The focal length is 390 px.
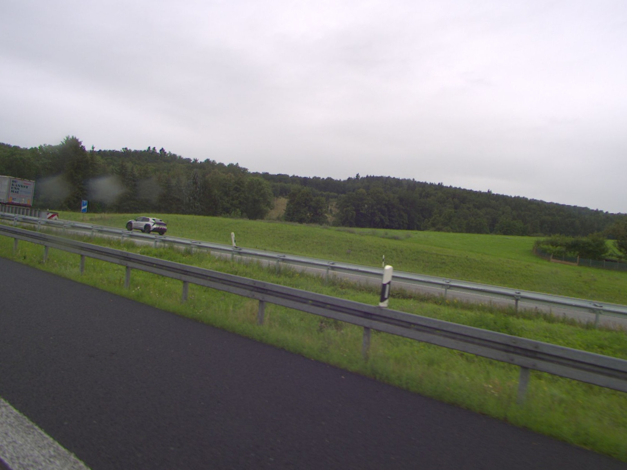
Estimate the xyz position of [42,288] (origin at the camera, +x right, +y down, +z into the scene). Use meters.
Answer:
(-5.11, 0.98, 7.64)

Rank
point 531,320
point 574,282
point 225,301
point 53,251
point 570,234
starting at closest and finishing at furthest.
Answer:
1. point 225,301
2. point 531,320
3. point 53,251
4. point 574,282
5. point 570,234

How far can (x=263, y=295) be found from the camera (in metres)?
6.35

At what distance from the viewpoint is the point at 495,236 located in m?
59.6

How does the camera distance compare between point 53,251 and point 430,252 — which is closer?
point 53,251

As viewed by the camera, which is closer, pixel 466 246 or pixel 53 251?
pixel 53 251

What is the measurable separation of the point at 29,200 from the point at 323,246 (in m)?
35.3

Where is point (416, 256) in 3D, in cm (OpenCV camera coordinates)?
(917, 186, 3366)

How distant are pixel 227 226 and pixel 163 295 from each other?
3879cm

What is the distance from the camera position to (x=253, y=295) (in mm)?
6482

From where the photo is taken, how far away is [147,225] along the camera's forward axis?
40232 mm

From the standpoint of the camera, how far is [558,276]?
28.4 metres

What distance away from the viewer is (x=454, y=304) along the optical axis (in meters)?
11.3

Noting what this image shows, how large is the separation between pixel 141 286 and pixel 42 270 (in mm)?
2995

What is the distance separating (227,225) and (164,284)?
37867 mm

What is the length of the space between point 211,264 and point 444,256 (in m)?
26.1

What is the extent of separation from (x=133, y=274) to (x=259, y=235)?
32.3 metres

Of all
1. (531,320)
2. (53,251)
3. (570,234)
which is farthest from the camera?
(570,234)

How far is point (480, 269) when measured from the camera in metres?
30.5

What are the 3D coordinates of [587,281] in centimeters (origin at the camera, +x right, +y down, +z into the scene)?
(2015, 330, 2715)

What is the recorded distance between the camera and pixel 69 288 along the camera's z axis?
8.01m

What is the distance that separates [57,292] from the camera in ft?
24.3

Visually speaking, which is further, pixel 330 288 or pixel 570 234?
pixel 570 234
